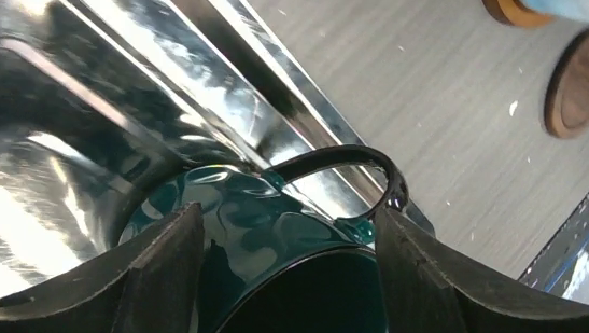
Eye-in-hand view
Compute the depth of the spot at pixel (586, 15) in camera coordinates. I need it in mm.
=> 244 mm
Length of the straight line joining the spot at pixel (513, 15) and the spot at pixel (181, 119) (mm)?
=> 208 mm
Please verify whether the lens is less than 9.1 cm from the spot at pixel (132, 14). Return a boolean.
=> False
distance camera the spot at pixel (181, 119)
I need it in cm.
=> 19.3 cm
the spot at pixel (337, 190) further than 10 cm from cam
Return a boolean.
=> True
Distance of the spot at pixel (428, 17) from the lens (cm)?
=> 25.2 cm
